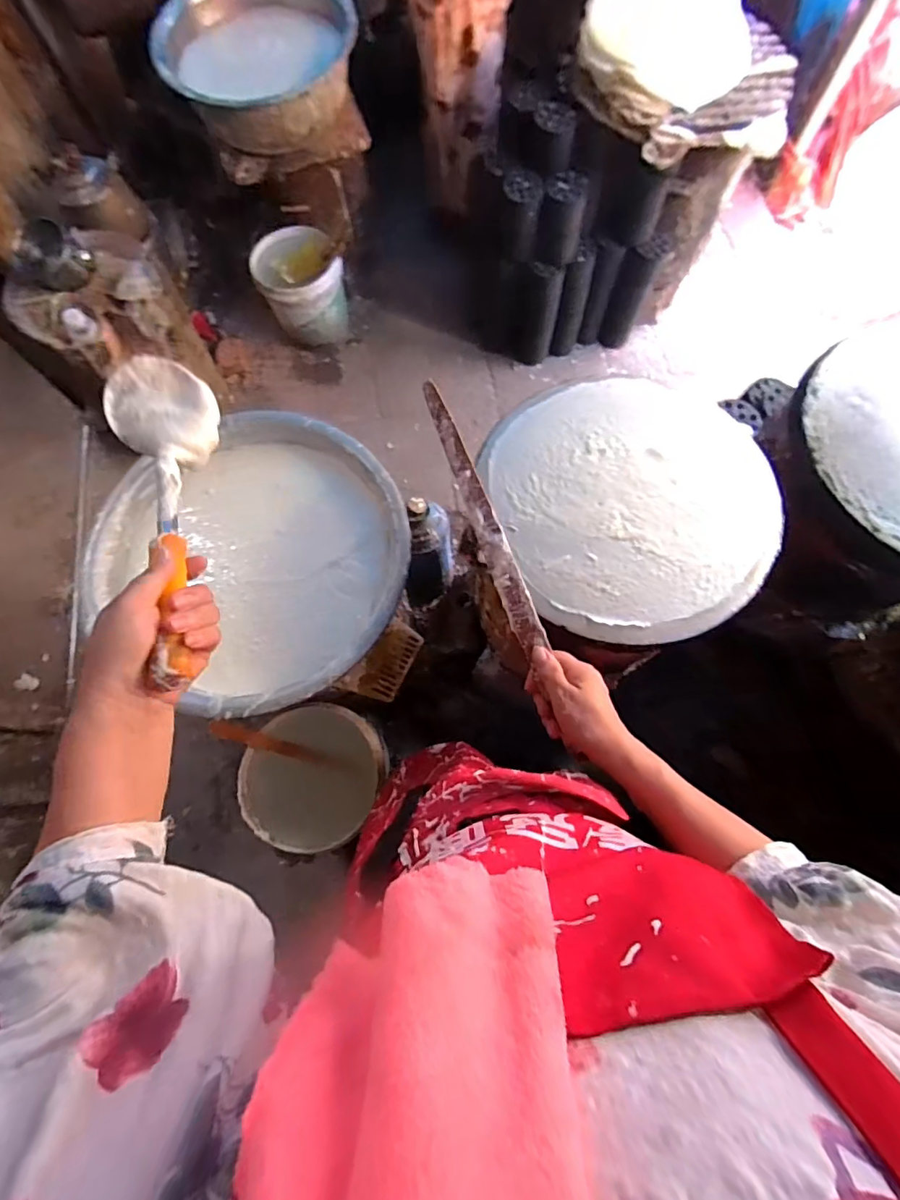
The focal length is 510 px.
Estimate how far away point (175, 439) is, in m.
0.406
